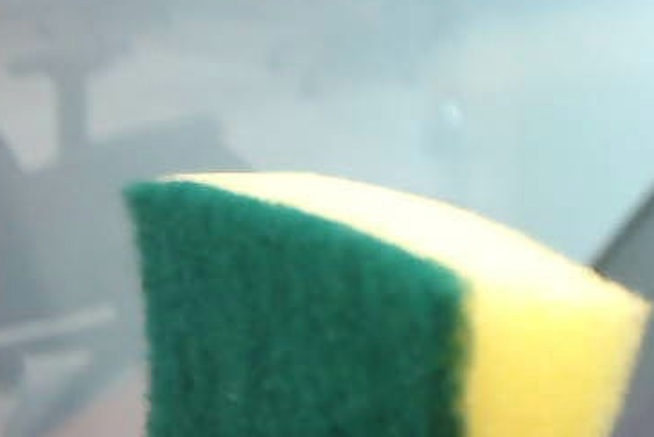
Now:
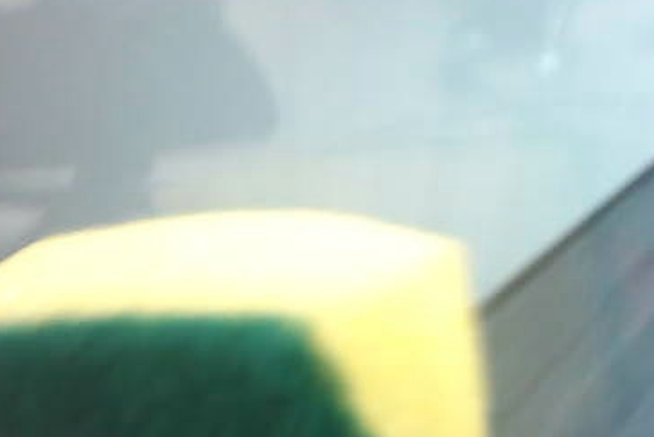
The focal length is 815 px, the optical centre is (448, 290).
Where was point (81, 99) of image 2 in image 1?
[107, 237]
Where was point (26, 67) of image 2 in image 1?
[55, 218]
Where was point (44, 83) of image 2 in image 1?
[72, 229]
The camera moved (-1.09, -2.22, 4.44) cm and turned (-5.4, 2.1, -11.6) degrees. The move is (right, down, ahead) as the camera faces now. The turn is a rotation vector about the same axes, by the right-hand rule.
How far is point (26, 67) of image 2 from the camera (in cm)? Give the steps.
In image 1: (55, 218)
Lens distortion: small
Corrected for the turn = (55, 218) rotated by (5.4, -2.1, 11.6) degrees = (42, 54)
Parallax in x = 42 − 26 = 16 px
Pixels from centre = 42 − 448 = -406 px
Depth = (focal length × move right − pixels from centre × move ahead) / parallax = (815 × (-1.09) − (-406) × 4.44) / 16 = (-888.35 − (-1802.64)) / 16 = 914.29 / 16 = 57.1 cm
